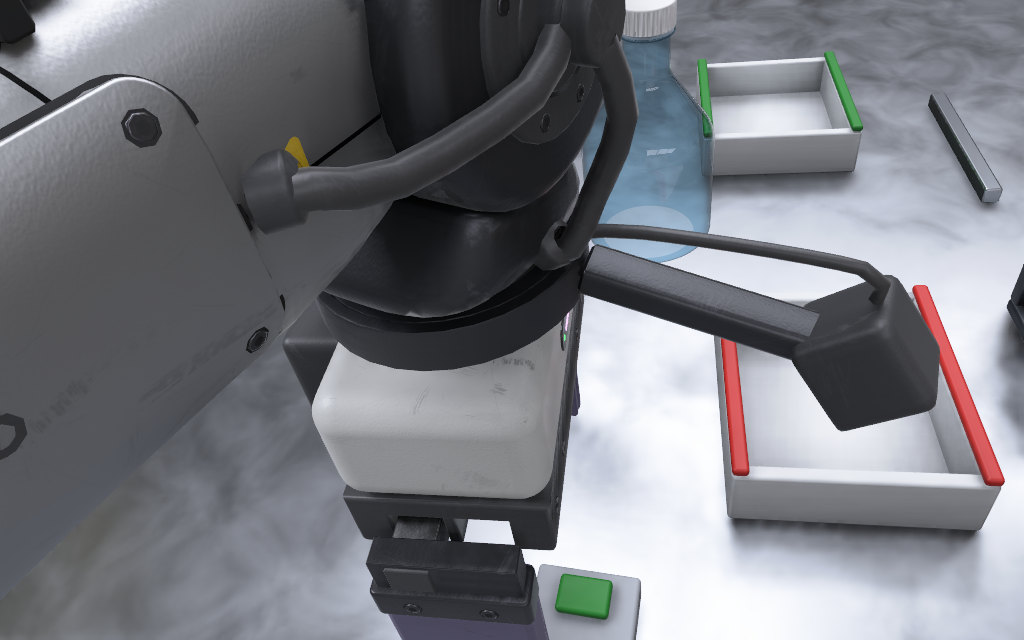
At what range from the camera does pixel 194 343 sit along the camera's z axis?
0.098 m

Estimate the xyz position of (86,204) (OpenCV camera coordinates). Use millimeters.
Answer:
(-46, -12, 81)

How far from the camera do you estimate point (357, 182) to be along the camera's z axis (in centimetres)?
10.3

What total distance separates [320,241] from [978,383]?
42.7cm

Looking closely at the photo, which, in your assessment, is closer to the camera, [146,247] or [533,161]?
[146,247]

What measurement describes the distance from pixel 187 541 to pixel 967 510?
0.392 metres

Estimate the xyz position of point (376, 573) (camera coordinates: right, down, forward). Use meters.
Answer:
(-0.034, 0.063, 0.188)

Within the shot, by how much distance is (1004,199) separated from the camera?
0.542 metres

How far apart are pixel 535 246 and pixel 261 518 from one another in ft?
1.040

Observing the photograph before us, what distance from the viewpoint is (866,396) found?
0.531 feet

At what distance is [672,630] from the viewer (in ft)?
1.120

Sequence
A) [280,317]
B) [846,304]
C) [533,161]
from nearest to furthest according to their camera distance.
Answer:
[280,317]
[533,161]
[846,304]

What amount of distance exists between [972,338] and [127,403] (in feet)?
1.569

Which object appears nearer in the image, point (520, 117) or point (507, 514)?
point (520, 117)

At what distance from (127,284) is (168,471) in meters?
0.407

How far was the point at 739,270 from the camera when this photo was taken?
520 millimetres

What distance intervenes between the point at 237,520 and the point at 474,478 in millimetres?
291

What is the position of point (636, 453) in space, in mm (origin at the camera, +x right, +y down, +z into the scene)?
(68, 73, 417)

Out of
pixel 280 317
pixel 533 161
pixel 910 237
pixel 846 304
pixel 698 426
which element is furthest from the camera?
pixel 910 237

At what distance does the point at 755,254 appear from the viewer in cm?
15.9

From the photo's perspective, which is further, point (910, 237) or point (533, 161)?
point (910, 237)

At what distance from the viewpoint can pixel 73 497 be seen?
0.295ft

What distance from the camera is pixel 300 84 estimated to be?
10.1 centimetres
